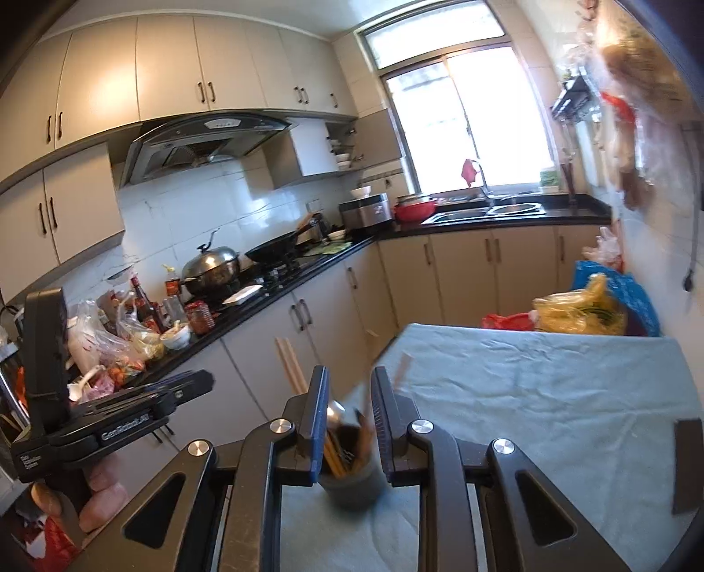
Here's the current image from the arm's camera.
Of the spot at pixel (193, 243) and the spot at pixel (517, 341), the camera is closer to the spot at pixel (517, 341).
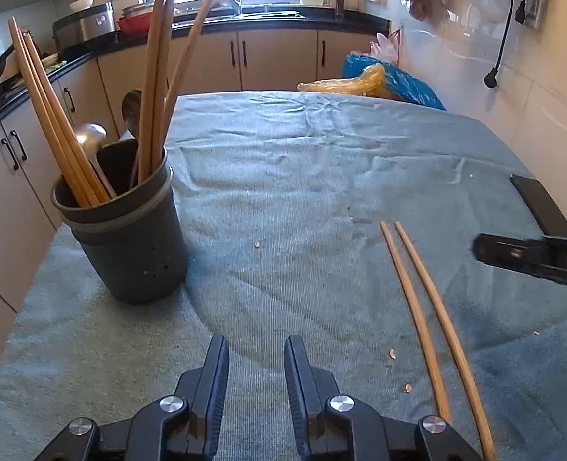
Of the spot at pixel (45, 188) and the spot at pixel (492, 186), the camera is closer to the spot at pixel (492, 186).
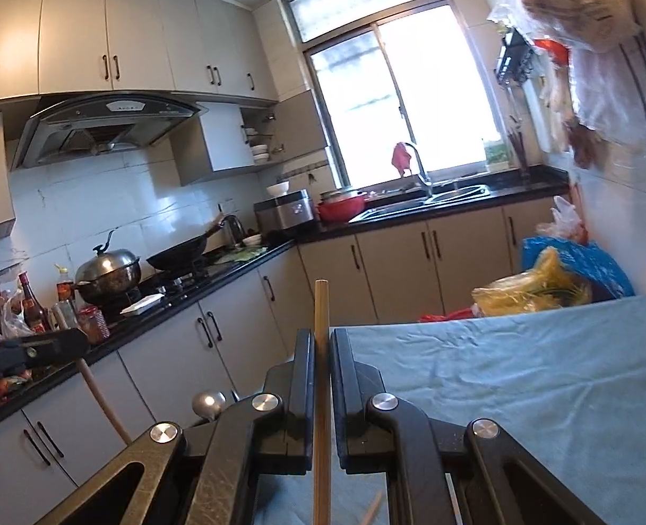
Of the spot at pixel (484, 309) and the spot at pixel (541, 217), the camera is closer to the spot at pixel (484, 309).
